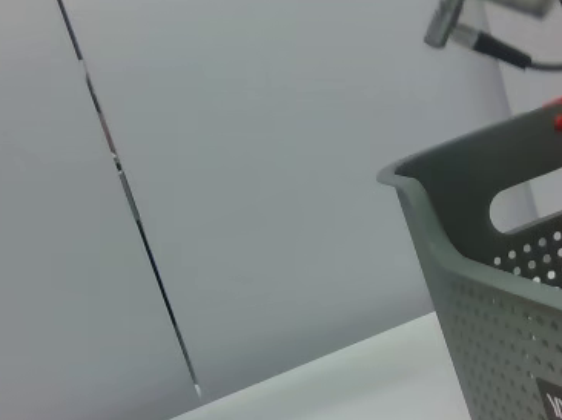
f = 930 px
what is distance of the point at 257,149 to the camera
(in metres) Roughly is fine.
0.84 m
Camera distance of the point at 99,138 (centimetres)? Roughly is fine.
80 cm
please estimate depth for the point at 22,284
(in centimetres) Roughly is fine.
78 cm
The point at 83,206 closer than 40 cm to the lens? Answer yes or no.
no
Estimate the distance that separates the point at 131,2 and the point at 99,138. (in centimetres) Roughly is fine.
12 cm
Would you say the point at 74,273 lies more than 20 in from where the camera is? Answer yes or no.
yes
